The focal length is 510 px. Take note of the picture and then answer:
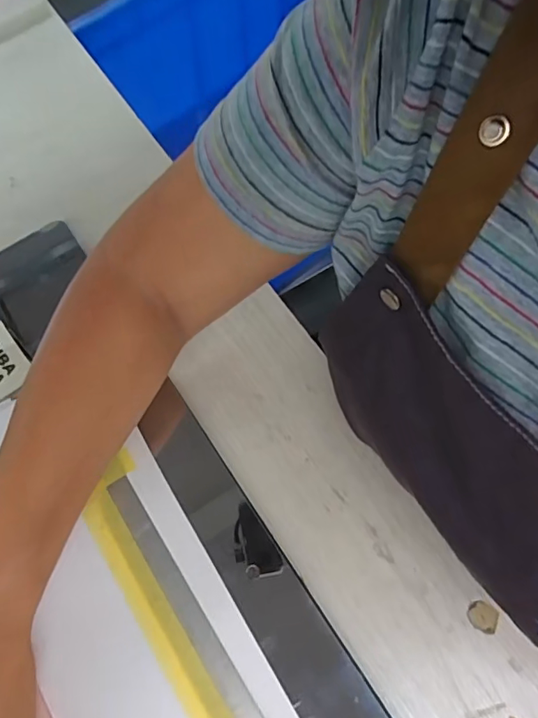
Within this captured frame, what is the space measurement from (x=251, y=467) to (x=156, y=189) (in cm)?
19.9

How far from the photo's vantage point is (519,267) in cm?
21.9

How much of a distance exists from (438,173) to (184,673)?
0.998 ft

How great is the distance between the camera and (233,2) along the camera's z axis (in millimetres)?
718

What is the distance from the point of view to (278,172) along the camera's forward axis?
24.8 centimetres

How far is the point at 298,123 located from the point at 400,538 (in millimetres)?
274

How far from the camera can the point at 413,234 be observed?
0.228m

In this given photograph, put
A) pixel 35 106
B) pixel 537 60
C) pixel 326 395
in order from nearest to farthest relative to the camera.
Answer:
pixel 537 60 → pixel 326 395 → pixel 35 106

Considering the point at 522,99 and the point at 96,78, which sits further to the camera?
the point at 96,78

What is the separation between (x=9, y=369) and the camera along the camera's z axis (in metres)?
0.367

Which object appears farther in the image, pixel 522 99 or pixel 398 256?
pixel 398 256

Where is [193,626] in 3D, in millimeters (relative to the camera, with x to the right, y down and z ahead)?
(-48, 170, 310)

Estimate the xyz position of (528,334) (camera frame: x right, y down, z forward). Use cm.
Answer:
(10.9, -1.0, 22.5)

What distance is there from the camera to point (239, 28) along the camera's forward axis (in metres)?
0.757

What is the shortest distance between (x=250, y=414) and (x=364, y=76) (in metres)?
0.240

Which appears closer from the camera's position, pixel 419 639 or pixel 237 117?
pixel 237 117

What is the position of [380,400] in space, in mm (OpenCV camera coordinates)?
(61, 23, 285)

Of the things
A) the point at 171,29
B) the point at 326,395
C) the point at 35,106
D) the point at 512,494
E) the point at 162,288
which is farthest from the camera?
the point at 171,29

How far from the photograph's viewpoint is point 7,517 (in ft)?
0.907

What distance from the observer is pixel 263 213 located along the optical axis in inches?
10.36

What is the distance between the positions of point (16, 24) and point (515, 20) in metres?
0.556

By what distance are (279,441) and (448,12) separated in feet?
0.883

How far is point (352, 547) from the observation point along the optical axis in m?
0.353
